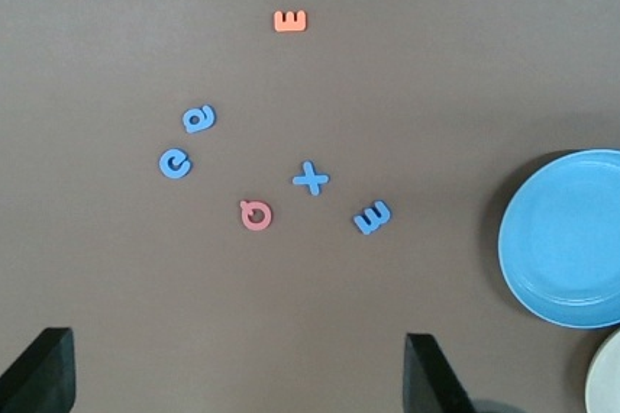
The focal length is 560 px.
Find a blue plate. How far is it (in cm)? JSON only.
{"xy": [594, 232], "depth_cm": 60.7}
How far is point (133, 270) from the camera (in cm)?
64.1
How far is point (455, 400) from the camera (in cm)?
11.5
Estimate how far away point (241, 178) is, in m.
0.618
